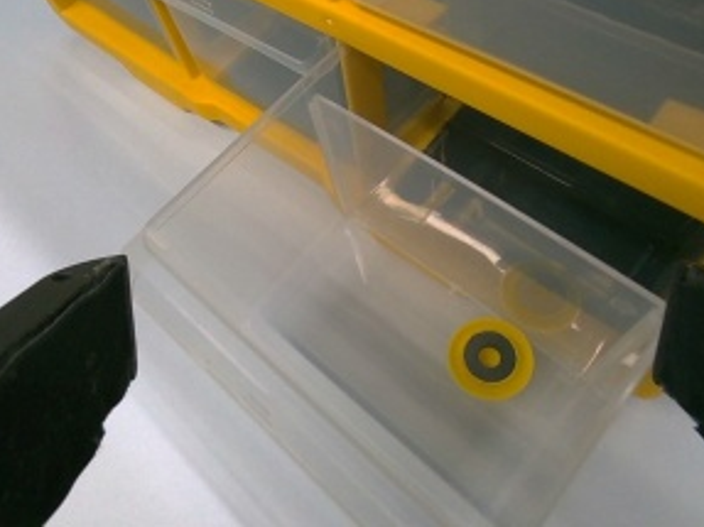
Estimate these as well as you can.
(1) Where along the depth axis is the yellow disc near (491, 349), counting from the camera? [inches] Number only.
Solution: 7.4
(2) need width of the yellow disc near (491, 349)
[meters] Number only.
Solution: 0.028
